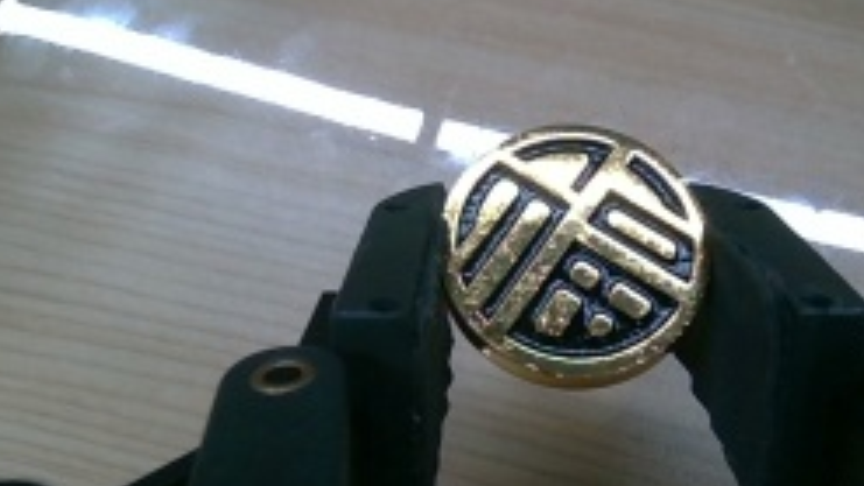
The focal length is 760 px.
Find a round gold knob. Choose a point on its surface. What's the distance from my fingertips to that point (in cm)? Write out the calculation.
Where the fingertips would meet: at (559, 232), depth: about 11.2 cm
Round gold knob: at (575, 270), depth: about 8.8 cm
Forward = object depth - fingertip depth = 8.8 - 11.2 = -2.4 cm
Right of the fingertips: about 0.0 cm
Down from the fingertips: about 0.3 cm
Straight-line distance = sqrt(forward^2 + right^2 + down^2) = sqrt((-2.4)^2 + 0.0^2 + 0.3^2) = 2.4 cm
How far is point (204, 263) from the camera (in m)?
0.149
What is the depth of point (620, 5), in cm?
17.8
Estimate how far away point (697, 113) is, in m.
0.164
